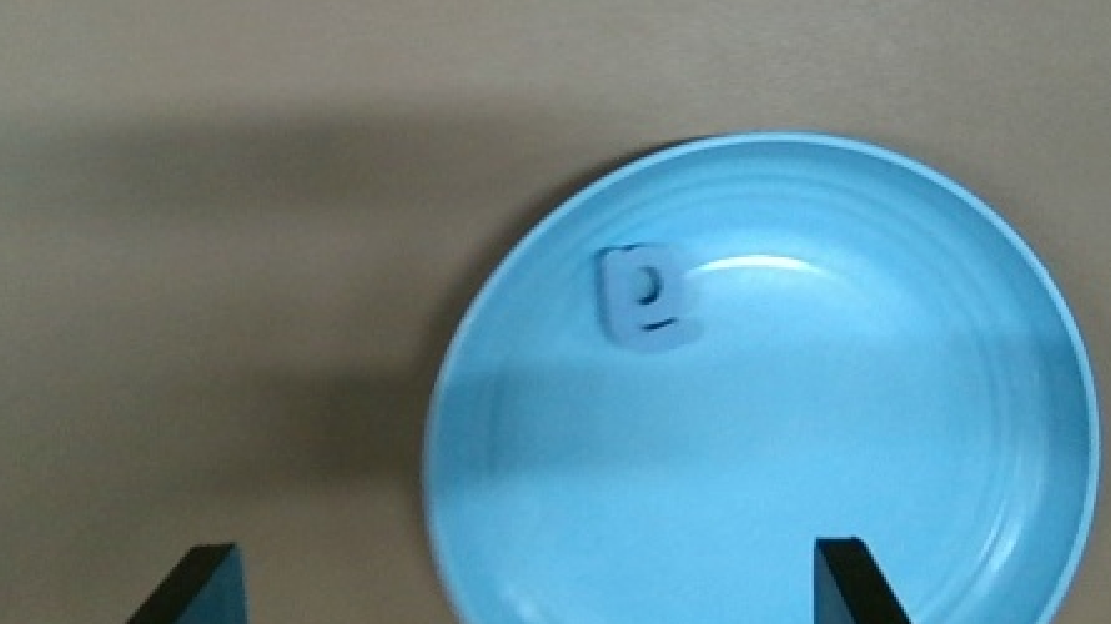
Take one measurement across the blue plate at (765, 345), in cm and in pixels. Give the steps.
True size ≈ 19.7 cm
Edges: (460, 616), (1050, 281)
Size in pixels = √((1050 - 460)² + (616 - 281)²) = 678 px
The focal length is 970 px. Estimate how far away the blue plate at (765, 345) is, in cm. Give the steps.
Depth = focal length × true size / size in pixels = 970 × 19.7 / 678 = 28.2 cm
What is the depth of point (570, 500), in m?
0.296
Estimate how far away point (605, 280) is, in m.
0.285
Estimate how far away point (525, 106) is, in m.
0.291
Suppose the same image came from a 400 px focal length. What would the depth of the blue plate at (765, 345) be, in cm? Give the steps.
Depth = focal length × true size / size in pixels = 400 × 19.7 / 678 = 11.6 cm
